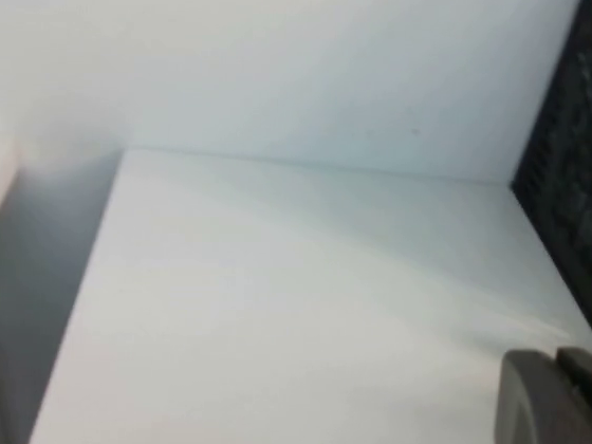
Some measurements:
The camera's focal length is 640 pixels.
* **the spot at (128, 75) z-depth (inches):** 21.5
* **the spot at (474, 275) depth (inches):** 20.8
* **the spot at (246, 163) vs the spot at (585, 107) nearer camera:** spot at (585, 107)
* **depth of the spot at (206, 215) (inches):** 21.2
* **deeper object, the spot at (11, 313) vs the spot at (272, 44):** spot at (11, 313)
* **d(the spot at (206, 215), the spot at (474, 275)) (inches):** 9.0
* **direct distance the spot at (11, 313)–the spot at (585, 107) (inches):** 23.2
